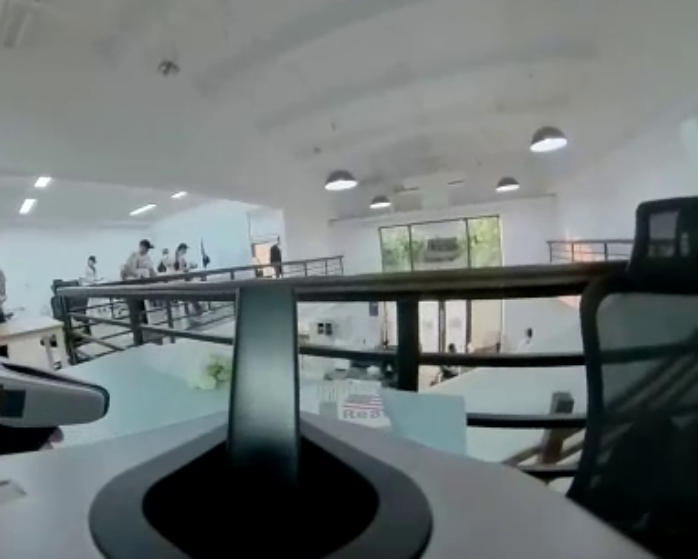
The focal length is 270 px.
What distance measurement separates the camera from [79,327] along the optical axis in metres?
1.752

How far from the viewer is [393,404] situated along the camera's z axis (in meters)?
0.583

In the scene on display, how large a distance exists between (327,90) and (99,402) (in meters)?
4.488

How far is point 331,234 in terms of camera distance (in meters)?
6.418

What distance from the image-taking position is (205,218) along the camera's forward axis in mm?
4978

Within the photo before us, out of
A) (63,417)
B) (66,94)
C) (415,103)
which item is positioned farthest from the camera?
(415,103)

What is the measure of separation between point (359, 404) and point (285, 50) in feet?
12.383

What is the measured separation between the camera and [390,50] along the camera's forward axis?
301.2cm

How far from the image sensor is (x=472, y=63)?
10.678 ft

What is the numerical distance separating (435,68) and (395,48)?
733 mm

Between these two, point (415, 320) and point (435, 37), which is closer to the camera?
point (415, 320)

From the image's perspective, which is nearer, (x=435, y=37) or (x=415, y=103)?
(x=435, y=37)

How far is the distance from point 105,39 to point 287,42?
201.5 cm

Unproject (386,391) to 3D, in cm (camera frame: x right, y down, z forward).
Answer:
(9.5, 26.1, 63.9)

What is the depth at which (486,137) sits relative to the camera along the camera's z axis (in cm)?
491.0

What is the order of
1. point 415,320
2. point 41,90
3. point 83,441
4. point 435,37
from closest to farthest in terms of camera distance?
point 83,441, point 415,320, point 41,90, point 435,37

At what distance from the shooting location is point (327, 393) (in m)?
0.567

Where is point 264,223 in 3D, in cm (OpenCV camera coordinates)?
(-169.7, -115.1, 534.7)

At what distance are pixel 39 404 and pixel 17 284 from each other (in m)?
6.122

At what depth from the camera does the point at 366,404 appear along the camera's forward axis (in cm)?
52.4

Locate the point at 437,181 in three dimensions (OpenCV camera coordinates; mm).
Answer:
(1974, -2075, 5912)

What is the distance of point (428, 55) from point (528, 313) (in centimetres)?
473.0

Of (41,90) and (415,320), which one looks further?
(41,90)
